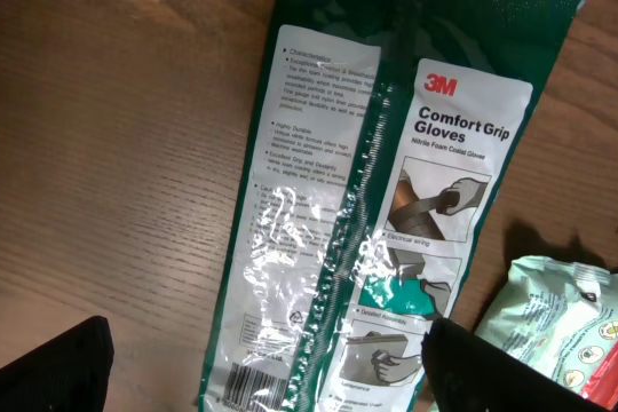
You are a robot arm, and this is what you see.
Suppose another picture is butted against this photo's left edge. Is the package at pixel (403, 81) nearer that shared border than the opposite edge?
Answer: no
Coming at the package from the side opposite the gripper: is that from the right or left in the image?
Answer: right
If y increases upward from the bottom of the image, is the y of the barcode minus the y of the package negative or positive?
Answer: negative
